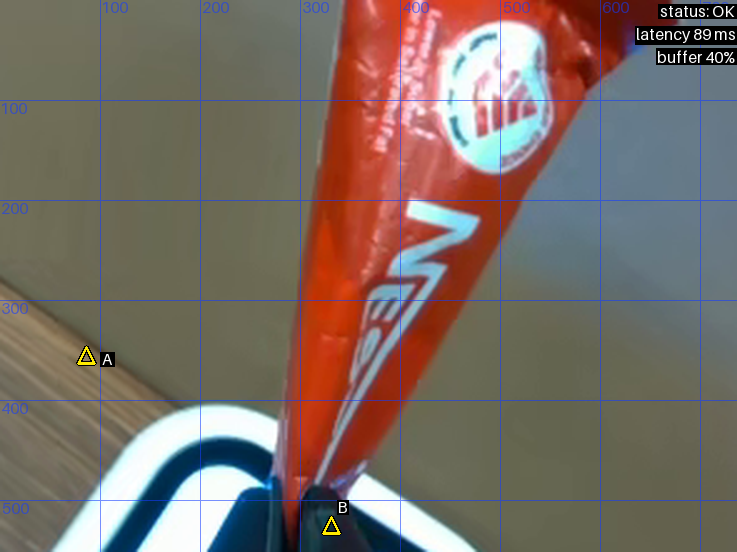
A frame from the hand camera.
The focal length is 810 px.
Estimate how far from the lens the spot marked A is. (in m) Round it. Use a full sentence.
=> The spot marked A has a depth from the camera of 0.27m.
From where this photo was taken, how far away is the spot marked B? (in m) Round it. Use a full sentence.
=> From the lens, the spot marked B is about 0.08m away.
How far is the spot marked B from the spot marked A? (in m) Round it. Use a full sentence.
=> A straight line from the spot marked B to the spot marked A would be 0.21m long.
